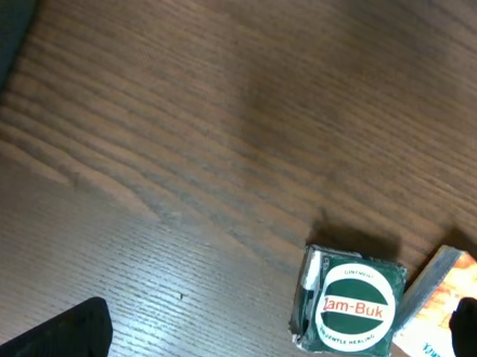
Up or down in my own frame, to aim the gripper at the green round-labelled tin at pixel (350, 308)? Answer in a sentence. In gripper coordinates, the vertical direction toward the green round-labelled tin at pixel (350, 308) is down.
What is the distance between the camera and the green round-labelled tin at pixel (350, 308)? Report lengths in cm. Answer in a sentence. The camera is 21.4cm from the green round-labelled tin at pixel (350, 308).
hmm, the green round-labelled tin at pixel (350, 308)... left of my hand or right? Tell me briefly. Easy: right.
